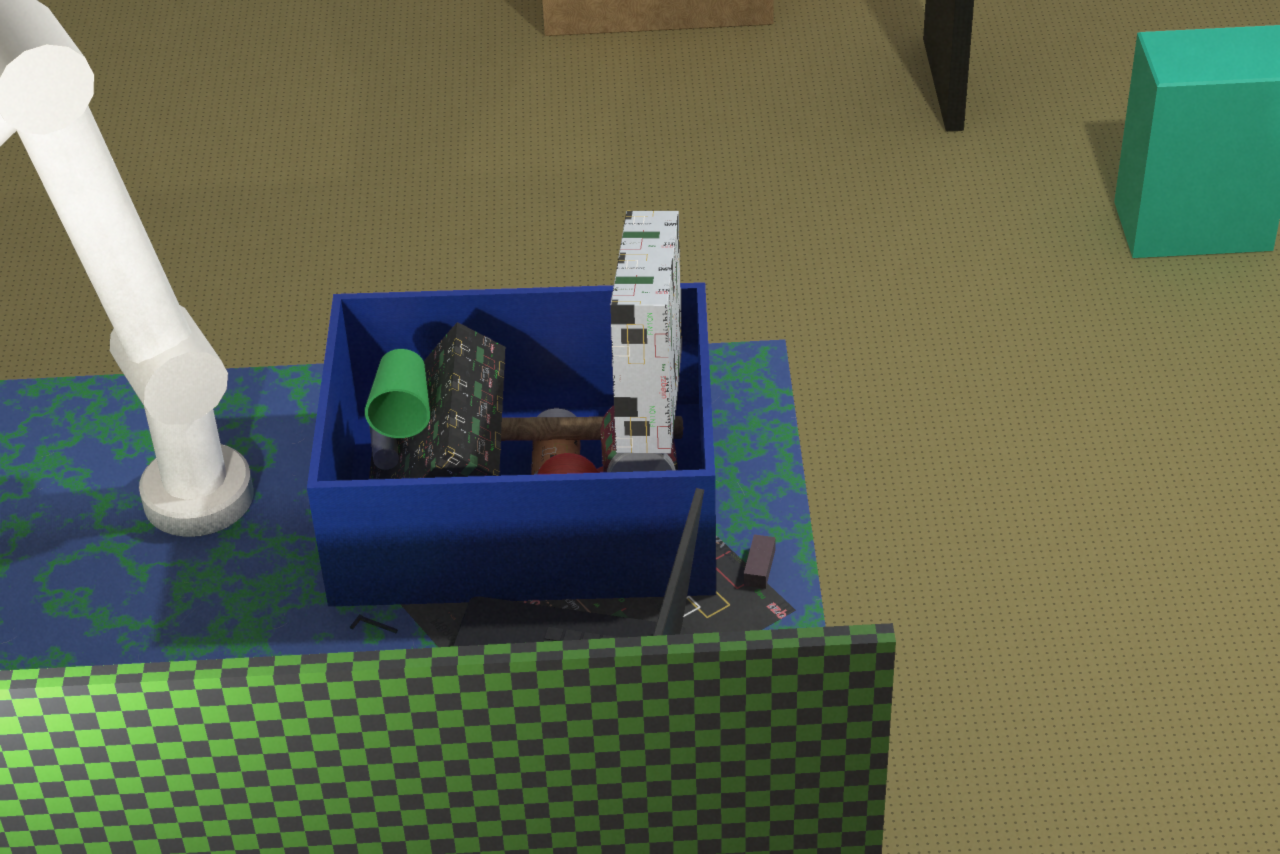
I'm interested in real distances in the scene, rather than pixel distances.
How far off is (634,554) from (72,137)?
0.682m

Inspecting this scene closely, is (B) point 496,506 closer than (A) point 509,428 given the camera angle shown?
Yes

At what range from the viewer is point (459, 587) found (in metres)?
2.346

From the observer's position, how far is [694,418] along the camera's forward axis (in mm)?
2553

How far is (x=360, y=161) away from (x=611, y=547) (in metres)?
1.894

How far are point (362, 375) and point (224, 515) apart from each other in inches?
8.87

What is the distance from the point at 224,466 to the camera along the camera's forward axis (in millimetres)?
2454

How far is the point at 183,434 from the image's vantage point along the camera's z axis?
2.375 metres

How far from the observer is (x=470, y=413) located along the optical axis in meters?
2.338

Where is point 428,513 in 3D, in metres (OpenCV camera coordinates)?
(-0.209, 0.086, 2.274)

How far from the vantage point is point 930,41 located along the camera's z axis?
4.181 m

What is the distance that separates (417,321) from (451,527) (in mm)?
296

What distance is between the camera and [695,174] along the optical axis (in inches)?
157.08

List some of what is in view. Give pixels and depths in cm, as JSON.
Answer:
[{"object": "cup", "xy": [399, 396], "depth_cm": 240.6}, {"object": "block", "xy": [759, 561], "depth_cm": 236.6}]

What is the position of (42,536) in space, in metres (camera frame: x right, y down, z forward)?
(-0.638, 0.117, 2.452)

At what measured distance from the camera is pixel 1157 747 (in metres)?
3.025

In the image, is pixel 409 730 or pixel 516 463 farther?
pixel 516 463

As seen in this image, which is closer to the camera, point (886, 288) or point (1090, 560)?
point (1090, 560)
